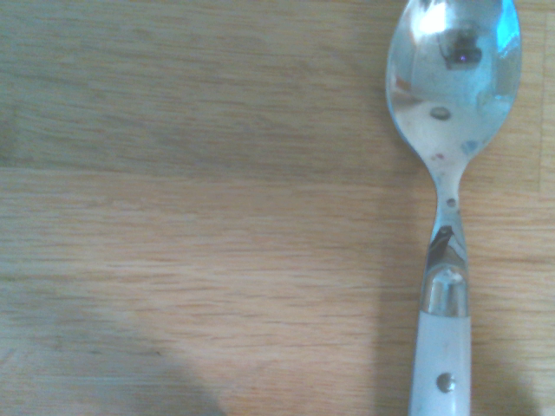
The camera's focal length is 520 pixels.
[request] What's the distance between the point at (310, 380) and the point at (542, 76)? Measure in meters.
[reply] 0.107 m.
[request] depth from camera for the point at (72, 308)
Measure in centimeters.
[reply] 14.8 cm.
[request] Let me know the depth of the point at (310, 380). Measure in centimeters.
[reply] 14.7 cm.
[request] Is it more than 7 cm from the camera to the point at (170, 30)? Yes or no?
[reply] Yes.
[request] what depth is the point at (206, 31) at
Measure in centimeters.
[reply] 15.0 cm.
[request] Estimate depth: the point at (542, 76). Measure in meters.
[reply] 0.148 m.
